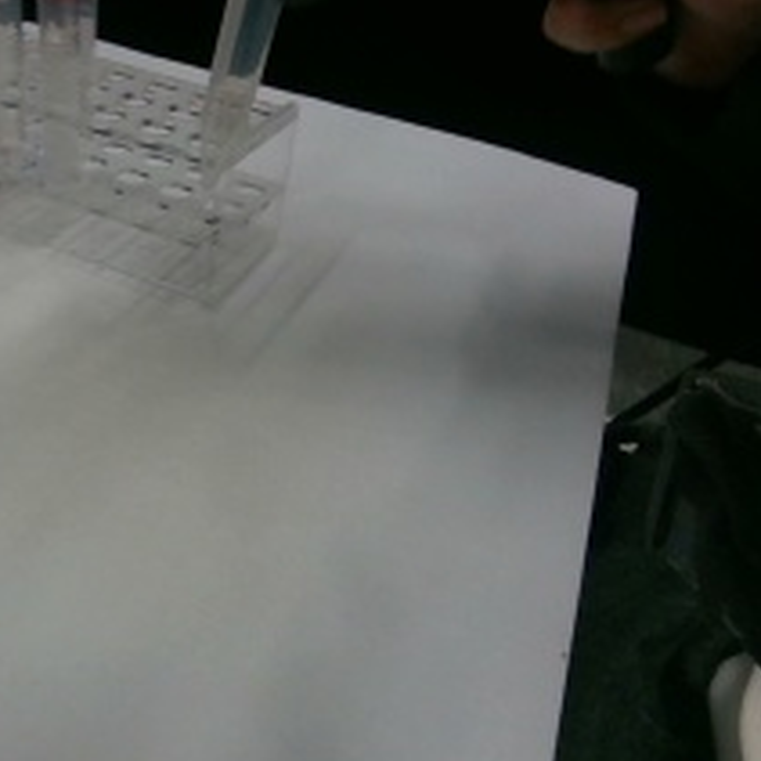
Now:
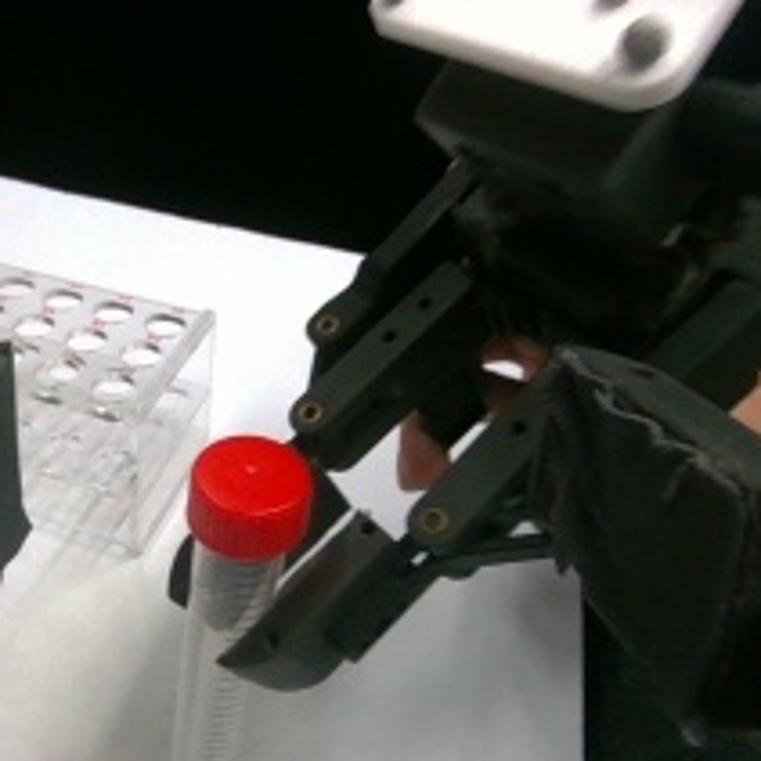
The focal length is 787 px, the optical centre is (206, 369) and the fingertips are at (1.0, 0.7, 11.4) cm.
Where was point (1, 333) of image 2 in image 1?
[107, 103]
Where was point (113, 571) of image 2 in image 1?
[187, 321]
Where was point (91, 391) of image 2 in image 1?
[187, 144]
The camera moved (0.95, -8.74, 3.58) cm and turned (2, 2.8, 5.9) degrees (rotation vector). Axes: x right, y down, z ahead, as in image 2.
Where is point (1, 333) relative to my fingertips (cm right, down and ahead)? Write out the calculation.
Same point in image 1: (107, 103)
Lens distortion: small
With the camera's turn undone = (107, 103) rotated by (-2, -2.8, -5.9) degrees = (44, 145)
Parallax in y = 145 - 333 = -188 px
Pixels from centre = 145 - 369 = -224 px
Depth = (focal length · move down - pixels from centre · move ahead) / parallax = (787 · (-8.74) - (-224) · 3.58) / (-188) = (-6878.38 - (-801.92)) / (-188) = -6076.46 / (-188) = 32.3 cm
Right of the camera = (x - centre x) · depth / focal length = (1 - 206) · 32.3 / 787 = -8.4 cm
Down from the camera = (y - centre y) · depth / focal length = (333 - 369) · 32.3 / 787 = -1.5 cm
Offset = (right, down, depth) - fingertips = (-8.4, -1.5, 32.3) - (1.0, 0.7, 11.4) = (-9.4, -2.2, 20.9) cm
Between the fingers? no
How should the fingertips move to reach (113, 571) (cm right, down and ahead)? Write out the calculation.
Same point in image 1: (187, 321)
Lens distortion: small
With the camera's turn undone = (187, 321) rotated by (-2, -2.8, -5.9) degrees = (145, 353)
Parallax in y = 353 - 571 = -218 px
Pixels from centre = 353 - 369 = -16 px
Depth = (focal length · move down - pixels from centre · move ahead) / parallax = (787 · (-8.74) - (-16) · 3.58) / (-218) = (-6878.38 - (-57.28)) / (-218) = -6821.1 / (-218) = 31.3 cm
Right of the camera = (x - centre x) · depth / focal length = (113 - 206) · 31.3 / 787 = -3.7 cm
Down from the camera = (y - centre y) · depth / focal length = (571 - 369) · 31.3 / 787 = 8.0 cm
Offset = (right, down, depth) - fingertips = (-3.7, 8.0, 31.3) - (1.0, 0.7, 11.4) = (-4.7, 7.3, 19.9) cm
Between the fingers? no
